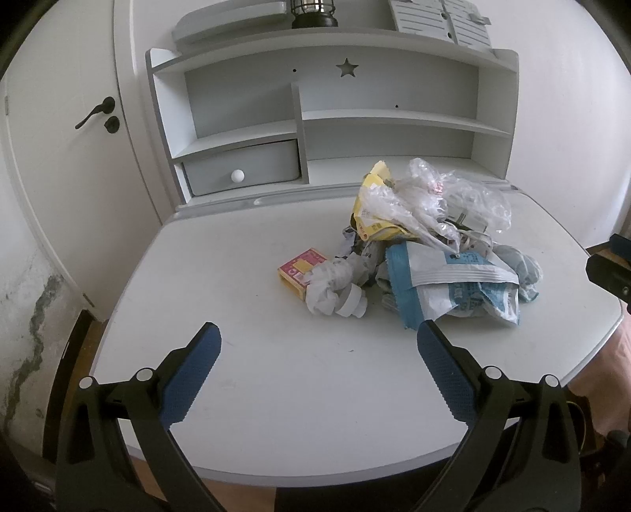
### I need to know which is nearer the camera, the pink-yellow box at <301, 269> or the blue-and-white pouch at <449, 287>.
The blue-and-white pouch.

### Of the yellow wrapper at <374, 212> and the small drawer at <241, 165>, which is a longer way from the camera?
The small drawer.

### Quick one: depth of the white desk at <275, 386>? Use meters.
0.172 meters.

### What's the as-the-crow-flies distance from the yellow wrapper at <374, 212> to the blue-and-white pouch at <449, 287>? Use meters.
0.088 meters.

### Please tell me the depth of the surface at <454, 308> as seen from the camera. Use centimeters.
17.4 centimeters.

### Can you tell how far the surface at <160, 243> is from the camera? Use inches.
13.4 inches.

